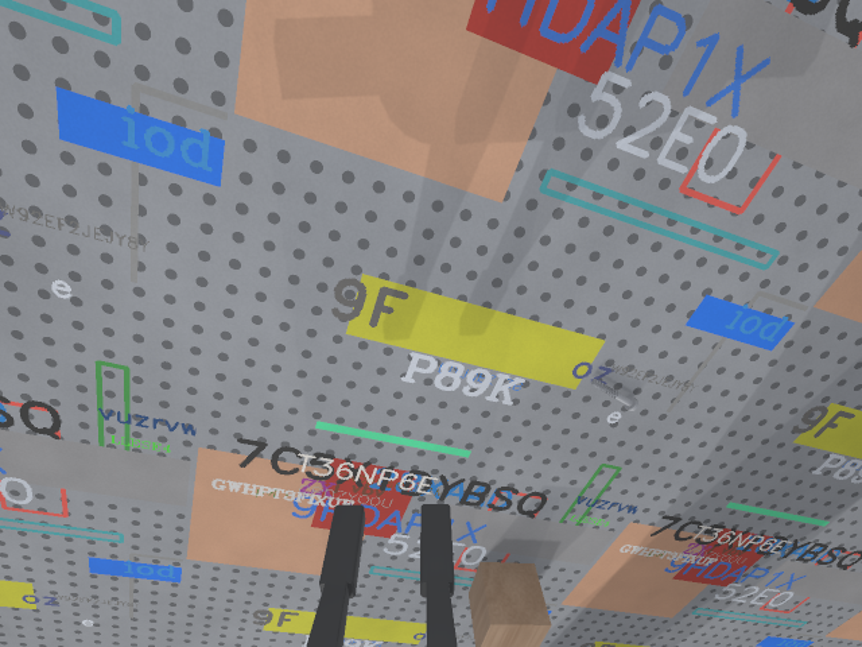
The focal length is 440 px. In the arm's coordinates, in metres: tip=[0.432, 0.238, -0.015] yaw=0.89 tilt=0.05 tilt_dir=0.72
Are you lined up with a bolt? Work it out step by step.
Bolt: at (626, 402)
Going straight down, the gripper lands at: (394, 406)
Error right in the image: about 0.095 m
Error up in the image: about 0.000 m
Image right, in the arm's axes = (cos(yaw), sin(yaw)) = (cos(0.89), sin(0.89)) = (0.629, 0.777)
Image up, in the arm's axes = (-sin(yaw), cos(yaw)) = (-0.777, 0.629)
Move = error right * image right + error up * image up = 0.095 * (0.629, 0.777) + 0.000 * (-0.777, 0.629) = (0.060, 0.074) m
Goal = tip + move = (0.432, 0.238) + (0.060, 0.074) = (0.492, 0.312) m
Length of the move = sqrt(0.060^2 + 0.074^2) = 0.095 m
Lined up (within 0.02 m)? 0.095 >= 0.02, so no
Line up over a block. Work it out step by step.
Block: at (508, 605)
Going straight down, the gripper lands at: (394, 406)
Error right in the image: about 0.053 m
Error up in the image: about -0.113 m
Image right, in the arm's axes = (cos(yaw), sin(yaw)) = (cos(0.89), sin(0.89)) = (0.629, 0.777)
Image up, in the arm's axes = (-sin(yaw), cos(yaw)) = (-0.777, 0.629)
Move = error right * image right + error up * image up = 0.053 * (0.629, 0.777) + (-0.113) * (-0.777, 0.629) = (0.121, -0.030) m
Goal = tip + move = (0.432, 0.238) + (0.121, -0.030) = (0.553, 0.208) m
Length of the move = sqrt(0.121^2 + (-0.030)^2) = 0.125 m
Lined up to begin with (within 0.02 m)? 0.125 >= 0.02, so no
